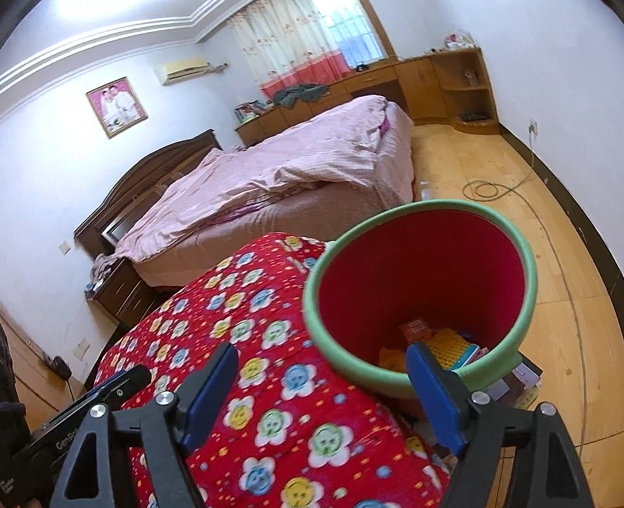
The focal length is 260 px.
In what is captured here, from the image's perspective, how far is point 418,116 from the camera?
8.160ft

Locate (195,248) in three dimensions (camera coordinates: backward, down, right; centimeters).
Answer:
(-124.3, -3.8, -59.4)

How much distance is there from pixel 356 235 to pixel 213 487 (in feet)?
1.104

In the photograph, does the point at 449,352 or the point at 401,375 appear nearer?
the point at 401,375

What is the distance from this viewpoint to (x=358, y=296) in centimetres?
35.7

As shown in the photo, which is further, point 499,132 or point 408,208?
point 499,132

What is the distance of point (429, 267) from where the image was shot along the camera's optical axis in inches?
14.01

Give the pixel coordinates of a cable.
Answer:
(491, 189)

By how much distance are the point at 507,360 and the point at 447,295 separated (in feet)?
0.735

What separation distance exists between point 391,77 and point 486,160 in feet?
5.251

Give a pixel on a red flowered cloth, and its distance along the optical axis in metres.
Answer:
[252, 330], 0.313 metres

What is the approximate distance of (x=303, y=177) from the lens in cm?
86.4

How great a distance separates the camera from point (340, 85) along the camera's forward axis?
260.8 centimetres

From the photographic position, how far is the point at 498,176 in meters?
1.262

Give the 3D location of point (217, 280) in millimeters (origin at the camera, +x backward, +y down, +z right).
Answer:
(-465, 47, -176)

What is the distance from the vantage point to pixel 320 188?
0.868 metres

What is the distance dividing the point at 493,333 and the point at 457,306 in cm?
7.9

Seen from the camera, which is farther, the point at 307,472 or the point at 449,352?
the point at 449,352

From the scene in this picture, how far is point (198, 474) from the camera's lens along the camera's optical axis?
174 mm
